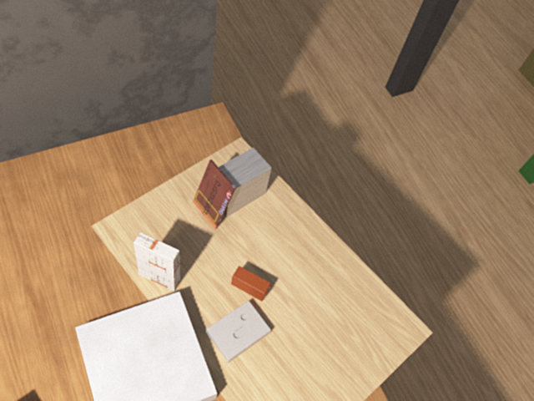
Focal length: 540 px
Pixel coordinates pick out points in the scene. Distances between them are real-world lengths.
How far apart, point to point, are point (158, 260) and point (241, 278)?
5.3 in
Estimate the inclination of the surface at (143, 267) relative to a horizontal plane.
90°
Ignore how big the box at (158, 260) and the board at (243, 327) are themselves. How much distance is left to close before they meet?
3.2 in
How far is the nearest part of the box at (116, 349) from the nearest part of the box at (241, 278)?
3.3 in
